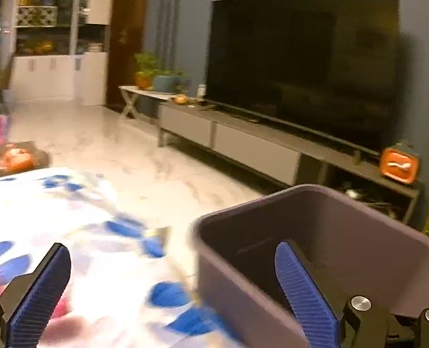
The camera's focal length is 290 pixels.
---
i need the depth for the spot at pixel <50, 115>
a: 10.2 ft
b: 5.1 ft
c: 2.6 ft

a

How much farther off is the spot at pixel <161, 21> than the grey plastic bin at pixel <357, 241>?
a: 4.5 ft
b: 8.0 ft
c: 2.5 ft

b

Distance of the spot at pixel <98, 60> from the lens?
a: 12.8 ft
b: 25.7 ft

a

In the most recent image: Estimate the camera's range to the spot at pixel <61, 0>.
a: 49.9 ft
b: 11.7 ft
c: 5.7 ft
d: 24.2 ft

b

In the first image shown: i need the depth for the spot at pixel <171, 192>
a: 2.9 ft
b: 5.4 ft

b

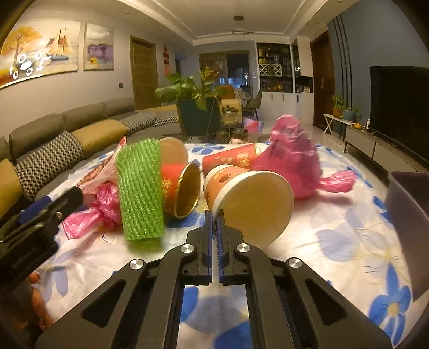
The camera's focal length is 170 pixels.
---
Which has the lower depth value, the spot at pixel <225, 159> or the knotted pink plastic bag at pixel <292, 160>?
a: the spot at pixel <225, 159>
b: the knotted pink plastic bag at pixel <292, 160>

b

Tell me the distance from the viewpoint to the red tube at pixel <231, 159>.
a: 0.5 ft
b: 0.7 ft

b

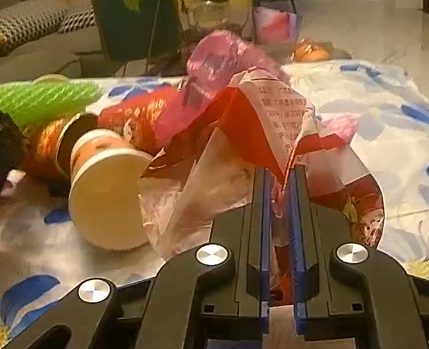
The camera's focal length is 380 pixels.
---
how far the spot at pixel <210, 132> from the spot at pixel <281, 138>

0.1 ft

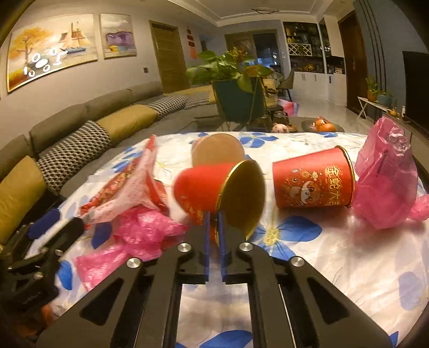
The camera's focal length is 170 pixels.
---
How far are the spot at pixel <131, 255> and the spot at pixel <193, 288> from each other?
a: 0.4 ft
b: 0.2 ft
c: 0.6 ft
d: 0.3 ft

b

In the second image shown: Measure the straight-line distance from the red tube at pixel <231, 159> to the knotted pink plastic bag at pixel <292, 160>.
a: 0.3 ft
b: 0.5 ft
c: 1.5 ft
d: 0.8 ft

a

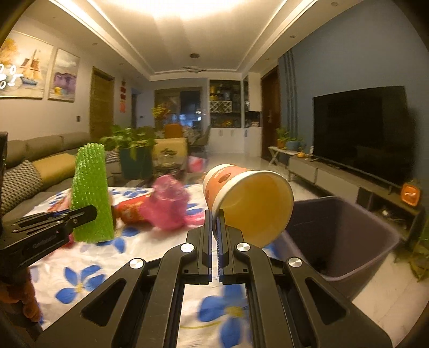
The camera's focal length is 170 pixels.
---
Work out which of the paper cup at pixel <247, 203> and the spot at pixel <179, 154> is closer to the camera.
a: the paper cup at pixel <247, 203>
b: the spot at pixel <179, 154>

a

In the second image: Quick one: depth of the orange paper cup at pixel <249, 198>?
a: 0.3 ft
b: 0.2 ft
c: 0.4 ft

c

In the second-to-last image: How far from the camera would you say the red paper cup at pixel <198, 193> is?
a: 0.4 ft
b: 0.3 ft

a

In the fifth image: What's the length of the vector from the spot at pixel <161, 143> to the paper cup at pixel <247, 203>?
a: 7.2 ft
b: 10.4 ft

a

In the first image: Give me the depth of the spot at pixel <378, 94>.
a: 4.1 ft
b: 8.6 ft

a

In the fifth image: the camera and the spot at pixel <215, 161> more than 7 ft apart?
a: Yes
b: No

a

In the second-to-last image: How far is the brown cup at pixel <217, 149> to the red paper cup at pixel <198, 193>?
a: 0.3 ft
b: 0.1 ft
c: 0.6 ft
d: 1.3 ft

a

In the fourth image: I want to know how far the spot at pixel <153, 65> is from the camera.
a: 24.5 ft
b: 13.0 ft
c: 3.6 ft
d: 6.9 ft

d

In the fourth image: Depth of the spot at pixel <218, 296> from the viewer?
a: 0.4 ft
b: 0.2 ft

a

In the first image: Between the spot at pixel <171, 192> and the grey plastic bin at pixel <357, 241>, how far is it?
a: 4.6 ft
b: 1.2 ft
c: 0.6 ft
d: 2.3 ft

a

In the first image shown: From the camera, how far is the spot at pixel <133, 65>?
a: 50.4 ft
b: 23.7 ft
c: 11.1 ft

c

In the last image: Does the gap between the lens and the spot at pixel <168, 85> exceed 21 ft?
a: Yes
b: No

b

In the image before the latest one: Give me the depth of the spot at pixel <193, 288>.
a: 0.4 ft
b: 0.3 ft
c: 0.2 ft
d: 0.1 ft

a

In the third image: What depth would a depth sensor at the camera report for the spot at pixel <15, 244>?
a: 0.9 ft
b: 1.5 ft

a

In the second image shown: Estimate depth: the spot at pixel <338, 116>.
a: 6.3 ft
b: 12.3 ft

a

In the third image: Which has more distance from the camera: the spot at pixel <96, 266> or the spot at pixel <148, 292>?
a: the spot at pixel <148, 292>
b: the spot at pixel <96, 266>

b

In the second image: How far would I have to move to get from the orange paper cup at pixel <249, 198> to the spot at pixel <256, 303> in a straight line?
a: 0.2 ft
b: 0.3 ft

b

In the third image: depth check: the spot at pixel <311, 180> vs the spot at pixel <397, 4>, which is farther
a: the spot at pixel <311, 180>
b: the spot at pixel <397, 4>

b

